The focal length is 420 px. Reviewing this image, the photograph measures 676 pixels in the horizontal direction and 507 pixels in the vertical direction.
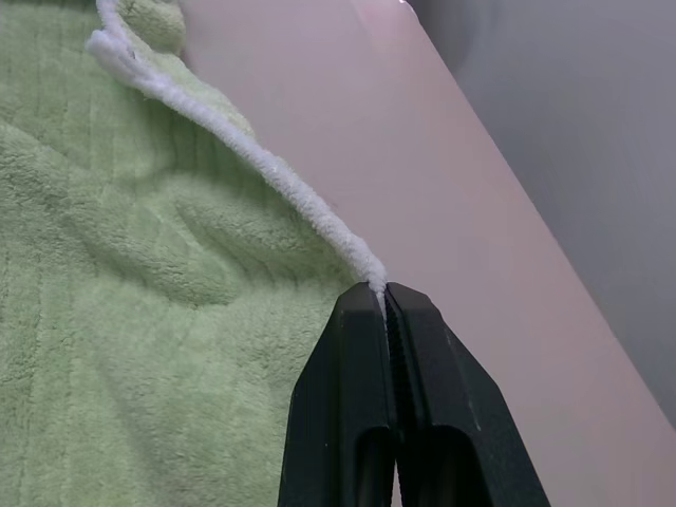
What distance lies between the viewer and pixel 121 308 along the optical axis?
111 mm

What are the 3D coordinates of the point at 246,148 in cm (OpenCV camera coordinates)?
(-2.0, -2.4, 9.7)

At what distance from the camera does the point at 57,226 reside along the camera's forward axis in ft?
0.379

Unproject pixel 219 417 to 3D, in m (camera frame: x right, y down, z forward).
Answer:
(-0.026, 0.038, 0.096)

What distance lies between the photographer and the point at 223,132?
0.320 feet

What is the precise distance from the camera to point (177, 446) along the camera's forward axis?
0.095 metres

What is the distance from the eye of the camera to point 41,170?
0.383ft

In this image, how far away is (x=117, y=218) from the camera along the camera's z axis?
0.118 metres

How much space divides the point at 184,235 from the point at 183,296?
1.9 cm

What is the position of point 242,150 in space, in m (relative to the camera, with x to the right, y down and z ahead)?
(-0.021, -0.024, 0.097)

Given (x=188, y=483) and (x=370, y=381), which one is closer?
(x=370, y=381)

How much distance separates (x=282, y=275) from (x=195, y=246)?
0.027 meters

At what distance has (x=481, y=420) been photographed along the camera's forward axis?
0.060m

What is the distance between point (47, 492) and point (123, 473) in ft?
0.057

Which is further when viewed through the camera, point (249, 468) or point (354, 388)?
point (249, 468)

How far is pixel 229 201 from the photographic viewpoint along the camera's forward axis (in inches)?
4.62

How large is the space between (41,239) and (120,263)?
0.076 ft

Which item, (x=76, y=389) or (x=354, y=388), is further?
(x=76, y=389)

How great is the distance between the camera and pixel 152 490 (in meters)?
0.095

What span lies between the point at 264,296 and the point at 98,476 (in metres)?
0.057

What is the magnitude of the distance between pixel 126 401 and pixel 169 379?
0.012 meters
